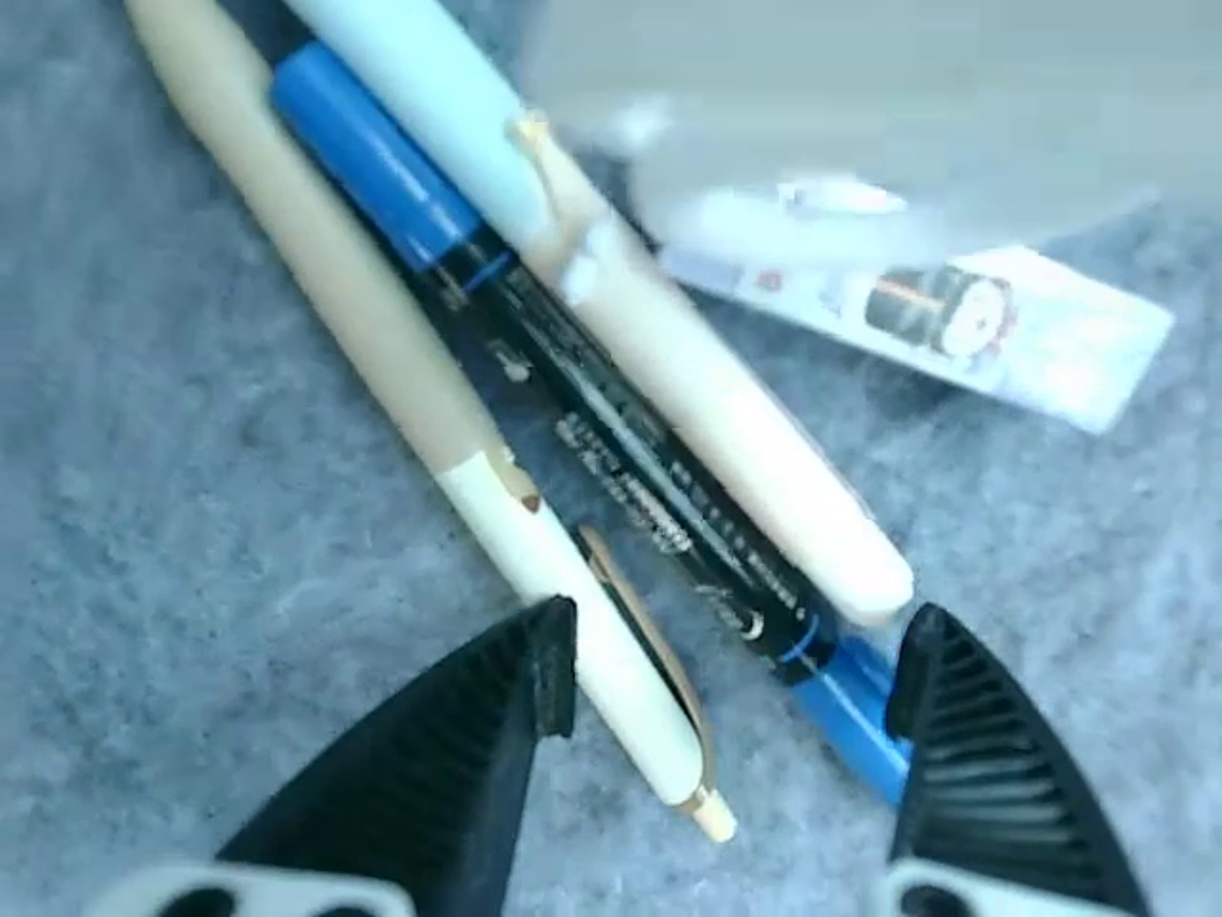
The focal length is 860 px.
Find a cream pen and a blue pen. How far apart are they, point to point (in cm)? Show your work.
Cream pen: at (409, 52), depth ≈ 9.3 cm
Blue pen: at (464, 268), depth ≈ 10.0 cm
Gap across the image ≈ 2.2 cm
Depth gap = 10.0 - 9.3 = 0.7 cm
Distance = √(gap across the image² + depth gap²) = √(2.2² + 0.7²) = 2.3 cm
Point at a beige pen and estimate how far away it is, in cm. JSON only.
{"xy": [214, 75], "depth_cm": 9.5}
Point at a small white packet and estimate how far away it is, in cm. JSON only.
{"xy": [1003, 323], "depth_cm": 10.1}
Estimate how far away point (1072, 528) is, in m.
0.123
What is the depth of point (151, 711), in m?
0.132
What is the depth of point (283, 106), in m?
0.095
